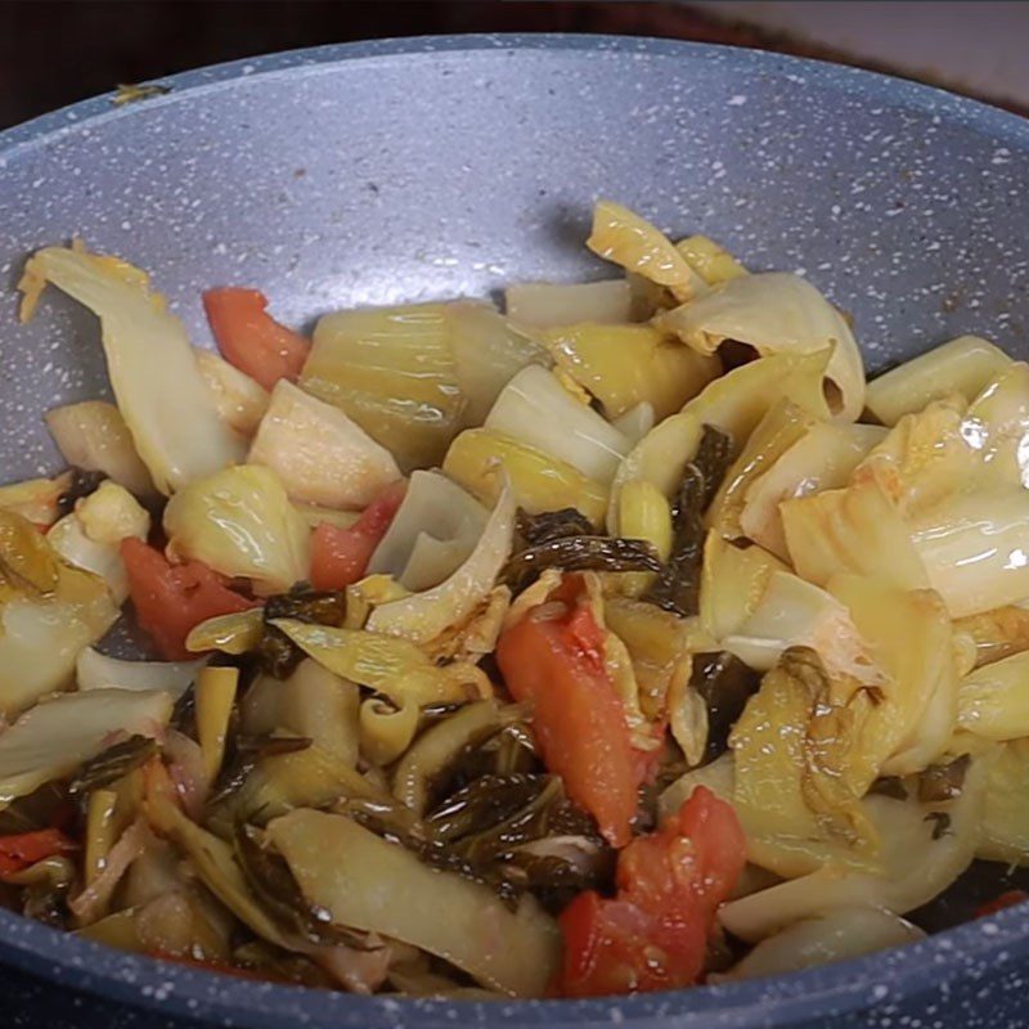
What distance is the stir-fried vegetable at pixel [574, 711] from the camera at?
Answer: 529 mm
whether the browned vegetable piece at pixel [691, 526] is farther from the viewer than the pale yellow vegetable slice at pixel [417, 903]
(Y/N)
Answer: Y
If I'm looking through this camera, how far away is pixel [969, 552]?
Answer: 572 mm
Which of these two is further from the camera: the yellow pickled stem at pixel [215, 714], pixel [814, 247]?
Answer: Pixel [814, 247]
I want to know how far pixel [454, 61] is from the camera.
Answer: 661 mm
For this image, determine the depth of pixel [198, 100].
Answer: 643 mm
How far apart, point to point, are pixel [454, 61] and the stir-fried vegetable at pixel [574, 711]?
Answer: 210 mm
